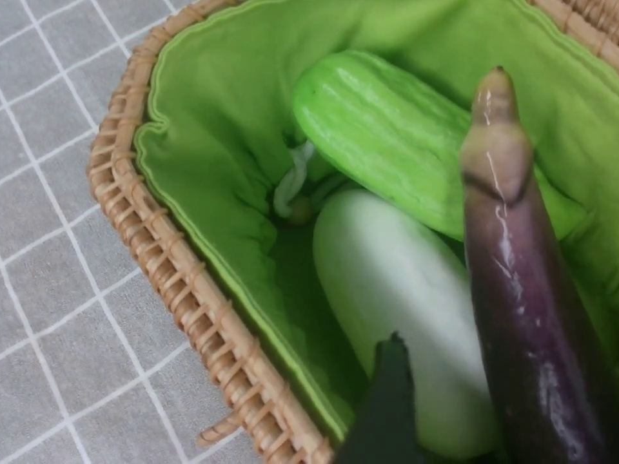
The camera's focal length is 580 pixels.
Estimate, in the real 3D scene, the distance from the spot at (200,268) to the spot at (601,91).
About 146 millimetres

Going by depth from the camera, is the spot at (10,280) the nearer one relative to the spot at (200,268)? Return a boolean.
False

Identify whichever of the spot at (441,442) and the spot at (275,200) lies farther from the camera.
The spot at (275,200)

